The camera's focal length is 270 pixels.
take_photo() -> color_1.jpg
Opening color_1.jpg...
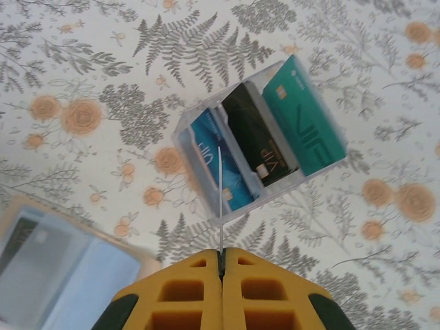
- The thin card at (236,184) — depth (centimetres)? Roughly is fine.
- In camera coordinates, the thin card at (236,184) has a depth of 23 cm.
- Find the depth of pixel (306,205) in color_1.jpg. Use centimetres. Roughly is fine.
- The estimated depth of pixel (306,205) in color_1.jpg from the camera is 27 cm.
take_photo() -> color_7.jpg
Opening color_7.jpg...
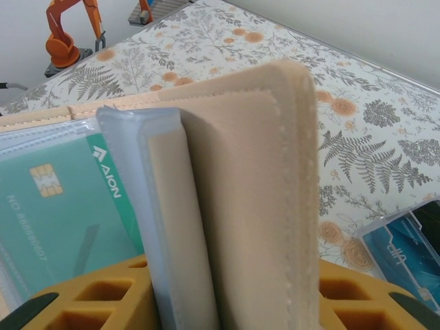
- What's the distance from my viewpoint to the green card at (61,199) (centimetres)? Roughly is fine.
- Looking through the camera, the green card at (61,199) is about 10 cm away.
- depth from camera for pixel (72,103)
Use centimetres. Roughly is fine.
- Measured from the camera, pixel (72,103) is 52 cm away.
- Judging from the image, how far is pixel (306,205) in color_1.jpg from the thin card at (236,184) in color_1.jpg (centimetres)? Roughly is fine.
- The distance from pixel (306,205) in color_1.jpg to the thin card at (236,184) in color_1.jpg is 9 cm.
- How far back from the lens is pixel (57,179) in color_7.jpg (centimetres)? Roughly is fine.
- The camera's distance to pixel (57,179) in color_7.jpg comes out to 10 cm.
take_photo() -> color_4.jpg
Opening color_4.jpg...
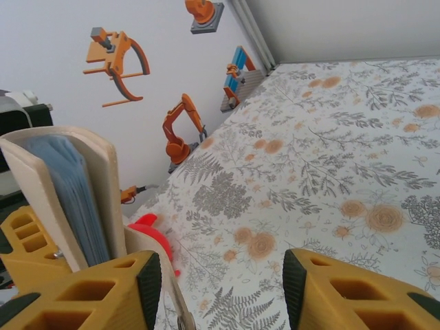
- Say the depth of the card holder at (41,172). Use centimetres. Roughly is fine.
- The distance between the lens and the card holder at (41,172) is 9 cm.
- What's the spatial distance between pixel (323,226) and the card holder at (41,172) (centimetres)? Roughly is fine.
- Going straight from pixel (323,226) to the card holder at (41,172) covers 37 cm.
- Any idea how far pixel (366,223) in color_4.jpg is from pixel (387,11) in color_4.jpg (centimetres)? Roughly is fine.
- The direct distance between pixel (366,223) in color_4.jpg and pixel (387,11) in color_4.jpg works out to 45 cm.
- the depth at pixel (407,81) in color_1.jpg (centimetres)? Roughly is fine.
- The range from the camera to pixel (407,81) in color_1.jpg is 30 cm.
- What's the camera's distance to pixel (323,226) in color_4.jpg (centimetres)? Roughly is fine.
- From the lens, pixel (323,226) in color_4.jpg is about 38 cm away.
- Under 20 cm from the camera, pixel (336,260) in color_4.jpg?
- Yep
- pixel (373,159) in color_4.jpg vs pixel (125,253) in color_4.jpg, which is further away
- Comparing how far pixel (373,159) in color_4.jpg and pixel (125,253) in color_4.jpg are from the camera, the farther is pixel (373,159) in color_4.jpg.
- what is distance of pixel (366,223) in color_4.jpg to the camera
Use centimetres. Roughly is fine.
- Seen from the camera, pixel (366,223) in color_4.jpg lies at a depth of 35 cm.
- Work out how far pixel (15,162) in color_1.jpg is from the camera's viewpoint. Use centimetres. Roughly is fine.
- The camera is separated from pixel (15,162) in color_1.jpg by 28 cm.
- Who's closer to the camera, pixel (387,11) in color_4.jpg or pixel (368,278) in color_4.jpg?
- In the comparison between pixel (387,11) in color_4.jpg and pixel (368,278) in color_4.jpg, the closer to the camera is pixel (368,278) in color_4.jpg.
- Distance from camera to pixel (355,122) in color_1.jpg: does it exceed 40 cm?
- Nope
